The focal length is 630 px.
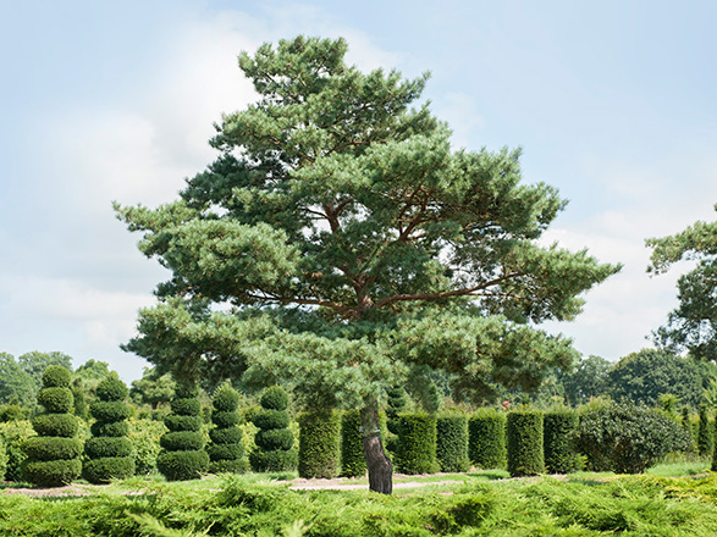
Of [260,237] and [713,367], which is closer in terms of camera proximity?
[260,237]

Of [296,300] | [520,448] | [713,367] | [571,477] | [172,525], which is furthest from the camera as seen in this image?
[713,367]

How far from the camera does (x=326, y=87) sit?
1181 cm

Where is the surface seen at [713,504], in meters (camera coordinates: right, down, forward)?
(2.26, 1.50, 3.94)

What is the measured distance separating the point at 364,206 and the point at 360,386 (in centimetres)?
359

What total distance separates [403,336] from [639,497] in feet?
19.2

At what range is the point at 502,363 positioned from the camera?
10335 millimetres

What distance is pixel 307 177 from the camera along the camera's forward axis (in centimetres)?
1013

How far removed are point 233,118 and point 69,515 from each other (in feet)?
29.0

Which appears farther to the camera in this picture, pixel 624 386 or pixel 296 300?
pixel 624 386

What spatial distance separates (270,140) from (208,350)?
3.94m

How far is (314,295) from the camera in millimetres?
11758

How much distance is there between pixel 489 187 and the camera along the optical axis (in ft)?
31.4

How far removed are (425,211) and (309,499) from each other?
7.80 m

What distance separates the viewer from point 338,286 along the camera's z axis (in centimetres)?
1181

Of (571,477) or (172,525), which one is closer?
(172,525)

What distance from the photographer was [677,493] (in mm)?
4383

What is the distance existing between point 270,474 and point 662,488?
1517 centimetres

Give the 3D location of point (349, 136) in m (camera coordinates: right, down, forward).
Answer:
(-0.17, -2.56, 12.13)

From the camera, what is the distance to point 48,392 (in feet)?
55.7

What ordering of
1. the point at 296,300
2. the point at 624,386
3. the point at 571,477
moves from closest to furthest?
the point at 296,300, the point at 571,477, the point at 624,386

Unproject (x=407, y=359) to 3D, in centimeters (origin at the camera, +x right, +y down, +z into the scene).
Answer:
(77, 143, 987)

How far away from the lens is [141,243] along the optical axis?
37.6 feet
